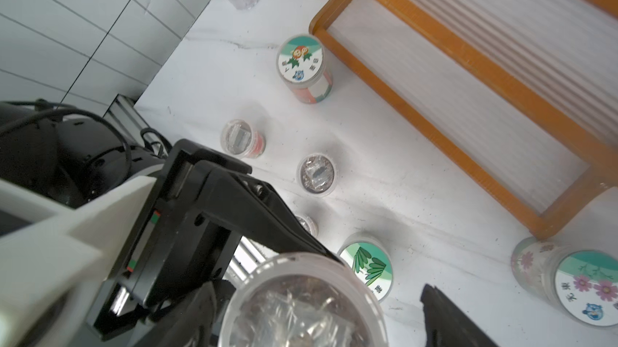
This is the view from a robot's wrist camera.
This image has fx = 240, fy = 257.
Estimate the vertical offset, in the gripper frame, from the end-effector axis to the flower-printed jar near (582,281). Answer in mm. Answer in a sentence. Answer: You'd move 152 mm down.
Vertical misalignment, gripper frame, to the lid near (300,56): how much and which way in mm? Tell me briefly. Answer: 55 mm up relative to the gripper axis.
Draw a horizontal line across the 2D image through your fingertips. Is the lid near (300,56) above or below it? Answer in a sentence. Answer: The lid near (300,56) appears above the fingertips in the 2D image.
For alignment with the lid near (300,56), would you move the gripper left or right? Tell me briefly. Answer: Left!
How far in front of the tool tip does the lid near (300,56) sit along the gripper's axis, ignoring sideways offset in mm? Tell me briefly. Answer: Approx. 367 mm.
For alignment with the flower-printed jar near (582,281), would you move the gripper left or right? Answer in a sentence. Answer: The answer is right.
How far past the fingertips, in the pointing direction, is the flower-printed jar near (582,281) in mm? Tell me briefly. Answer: Approximately 134 mm.
